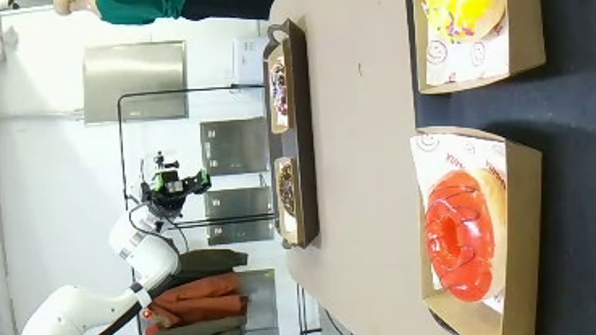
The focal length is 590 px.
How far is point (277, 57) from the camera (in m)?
1.002
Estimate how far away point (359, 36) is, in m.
0.675
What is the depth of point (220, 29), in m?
4.068
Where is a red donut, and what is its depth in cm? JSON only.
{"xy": [465, 222], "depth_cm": 38.5}
